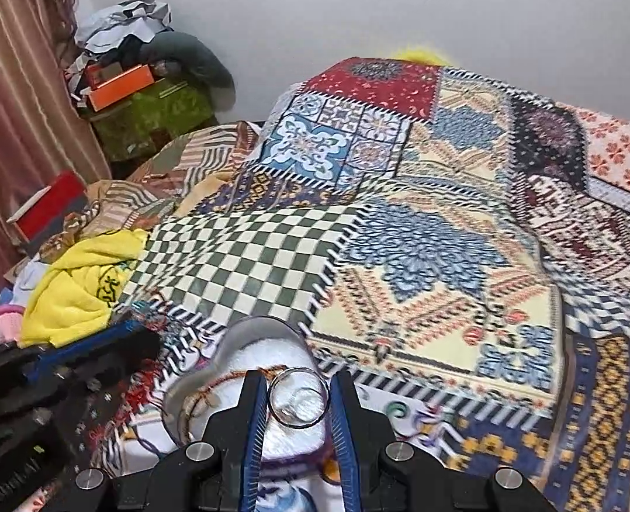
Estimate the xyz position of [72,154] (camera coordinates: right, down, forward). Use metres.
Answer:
(-1.196, -0.550, 1.468)

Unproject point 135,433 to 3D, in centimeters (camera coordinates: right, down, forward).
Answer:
(-12.2, 11.9, 20.2)

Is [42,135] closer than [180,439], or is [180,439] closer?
[180,439]

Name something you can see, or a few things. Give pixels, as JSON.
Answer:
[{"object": "thin silver ring", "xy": [297, 425]}]

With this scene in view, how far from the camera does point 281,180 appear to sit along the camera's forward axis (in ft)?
1.695

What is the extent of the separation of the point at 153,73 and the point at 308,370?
1558mm

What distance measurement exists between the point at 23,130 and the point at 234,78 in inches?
42.69

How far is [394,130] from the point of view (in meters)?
0.574

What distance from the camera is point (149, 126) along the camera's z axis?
137.4 centimetres

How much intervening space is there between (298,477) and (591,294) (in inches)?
11.57

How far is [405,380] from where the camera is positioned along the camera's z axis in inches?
8.00

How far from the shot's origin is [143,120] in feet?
4.406

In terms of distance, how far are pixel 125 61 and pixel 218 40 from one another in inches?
17.40

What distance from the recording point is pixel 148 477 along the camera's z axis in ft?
0.208

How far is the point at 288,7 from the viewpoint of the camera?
1229 millimetres

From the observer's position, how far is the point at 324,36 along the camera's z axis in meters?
1.282

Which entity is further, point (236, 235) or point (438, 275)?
point (236, 235)

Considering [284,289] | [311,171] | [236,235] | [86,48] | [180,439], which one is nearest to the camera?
[180,439]
